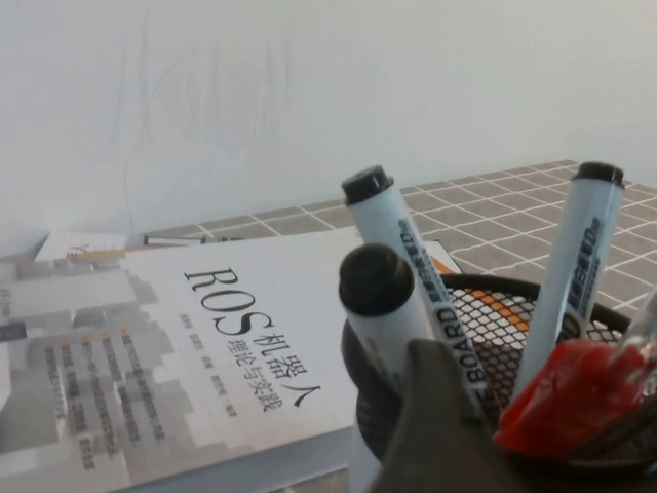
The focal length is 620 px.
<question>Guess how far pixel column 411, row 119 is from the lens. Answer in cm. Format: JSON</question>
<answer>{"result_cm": 59.7}</answer>
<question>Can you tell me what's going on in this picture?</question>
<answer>A ROS robotics book with Chinese text lies on a grid-patterned surface beside a black mesh holder with whiteboard markers and a blurry red object, in front of a pale wall.</answer>
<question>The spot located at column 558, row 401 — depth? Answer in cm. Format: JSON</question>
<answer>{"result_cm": 11.5}</answer>
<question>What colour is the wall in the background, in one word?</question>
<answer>White</answer>
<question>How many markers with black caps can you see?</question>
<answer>Three markers</answer>
